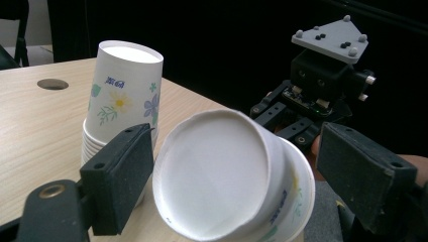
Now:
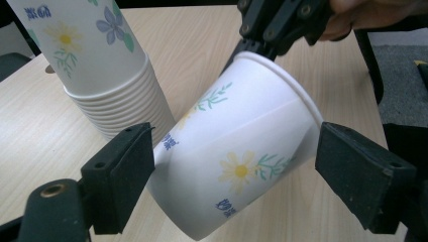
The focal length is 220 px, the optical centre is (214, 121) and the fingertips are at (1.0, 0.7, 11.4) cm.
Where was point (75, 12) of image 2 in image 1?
[138, 91]
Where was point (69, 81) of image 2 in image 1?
[97, 126]
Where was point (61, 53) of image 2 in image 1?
[108, 109]
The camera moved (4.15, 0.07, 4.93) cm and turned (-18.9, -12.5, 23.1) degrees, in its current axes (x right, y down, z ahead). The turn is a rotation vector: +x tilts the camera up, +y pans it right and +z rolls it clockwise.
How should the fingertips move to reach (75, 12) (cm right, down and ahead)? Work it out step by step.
Same point in image 1: (138, 91)
Lens distortion: small
Without the rotation = (138, 91) rotated by (18.9, 12.5, -23.1) degrees = (164, 42)
Parallax in x = 164 - 75 = 89 px
Pixels from centre = 164 - 214 = -50 px
Depth = (focal length × move right - pixels from centre × move ahead) / parallax = (220 × 4.15 - (-50) × 4.93) / 89 = (913 - (-246.5)) / 89 = 1159.5 / 89 = 13.0 cm
Right of the camera = (x - centre x) × depth / focal length = (75 - 214) × 13.0 / 220 = -8.2 cm
Down from the camera = (y - centre y) × depth / focal length = (12 - 121) × 13.0 / 220 = -6.4 cm
Offset = (right, down, depth) - fingertips = (-8.2, -6.4, 13.0) - (1.0, 0.7, 11.4) = (-9.2, -7.1, 1.6) cm
Would closing now pinch that exact spot? no
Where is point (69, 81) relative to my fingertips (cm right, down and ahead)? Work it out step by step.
Same point in image 1: (97, 126)
Lens distortion: small
Without the rotation = (97, 126) rotated by (18.9, 12.5, -23.1) degrees = (147, 90)
Parallax in x = 147 - 69 = 78 px
Pixels from centre = 147 - 214 = -67 px
Depth = (focal length × move right - pixels from centre × move ahead) / parallax = (220 × 4.15 - (-67) × 4.93) / 78 = (913 - (-330.31)) / 78 = 1243.31 / 78 = 15.9 cm
Right of the camera = (x - centre x) × depth / focal length = (69 - 214) × 15.9 / 220 = -10.5 cm
Down from the camera = (y - centre y) × depth / focal length = (81 - 121) × 15.9 / 220 = -2.9 cm
Offset = (right, down, depth) - fingertips = (-10.5, -2.9, 15.9) - (1.0, 0.7, 11.4) = (-11.5, -3.6, 4.5) cm
Would closing now pinch that exact spot? no
